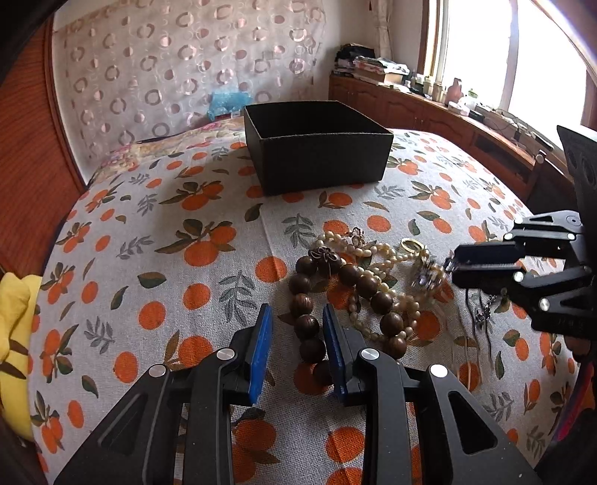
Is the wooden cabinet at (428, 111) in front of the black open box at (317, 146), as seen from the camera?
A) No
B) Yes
A
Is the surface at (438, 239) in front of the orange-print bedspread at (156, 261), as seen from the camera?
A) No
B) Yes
A
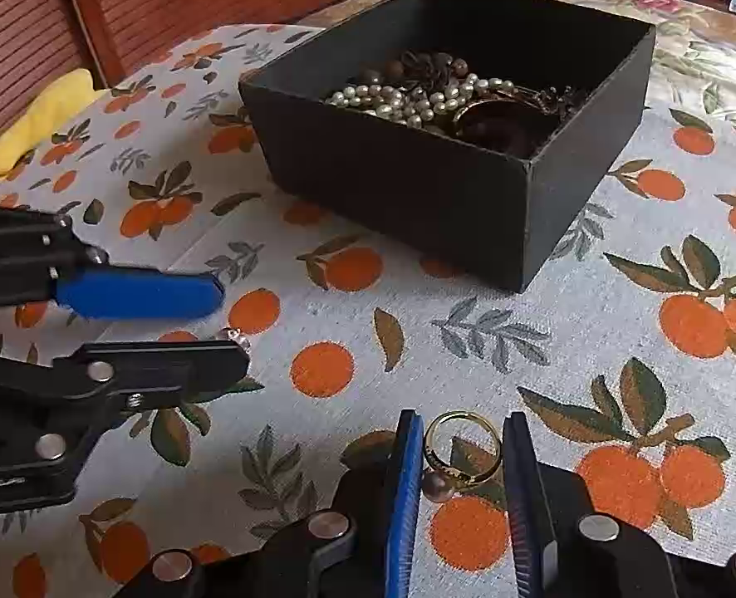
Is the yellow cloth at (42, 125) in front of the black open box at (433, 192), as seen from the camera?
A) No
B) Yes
A
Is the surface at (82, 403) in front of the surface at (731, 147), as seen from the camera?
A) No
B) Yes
B
